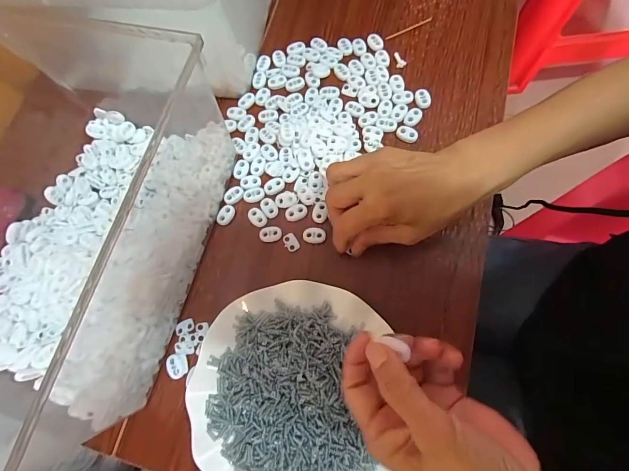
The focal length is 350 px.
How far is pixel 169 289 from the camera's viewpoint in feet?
0.997

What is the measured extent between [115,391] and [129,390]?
0.050ft

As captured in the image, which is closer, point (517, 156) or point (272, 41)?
point (517, 156)

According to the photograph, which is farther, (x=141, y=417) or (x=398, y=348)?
(x=141, y=417)

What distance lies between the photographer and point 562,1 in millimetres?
732

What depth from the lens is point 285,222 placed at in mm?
356

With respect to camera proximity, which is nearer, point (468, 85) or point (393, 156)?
point (393, 156)

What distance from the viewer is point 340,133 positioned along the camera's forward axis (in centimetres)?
36.5

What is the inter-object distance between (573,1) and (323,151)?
0.762m

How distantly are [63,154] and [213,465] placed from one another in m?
0.365

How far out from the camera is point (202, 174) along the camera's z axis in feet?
1.216

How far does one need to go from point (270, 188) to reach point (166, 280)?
0.450 ft

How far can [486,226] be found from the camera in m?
0.336

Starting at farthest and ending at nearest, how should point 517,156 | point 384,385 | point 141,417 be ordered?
point 141,417, point 517,156, point 384,385

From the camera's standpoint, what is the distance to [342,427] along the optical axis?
281 millimetres

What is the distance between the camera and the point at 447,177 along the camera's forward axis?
273 mm

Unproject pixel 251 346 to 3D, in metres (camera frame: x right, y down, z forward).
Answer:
(-0.056, 0.099, 0.308)

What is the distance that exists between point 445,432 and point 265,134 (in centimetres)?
31.9

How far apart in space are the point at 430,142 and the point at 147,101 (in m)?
0.321

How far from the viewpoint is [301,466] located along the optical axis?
0.909 ft

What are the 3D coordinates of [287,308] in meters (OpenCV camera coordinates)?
(-0.025, 0.066, 0.315)

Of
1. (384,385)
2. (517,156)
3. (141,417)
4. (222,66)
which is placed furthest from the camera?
(222,66)

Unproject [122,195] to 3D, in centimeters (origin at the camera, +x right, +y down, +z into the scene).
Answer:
(-20.8, -4.4, 37.5)
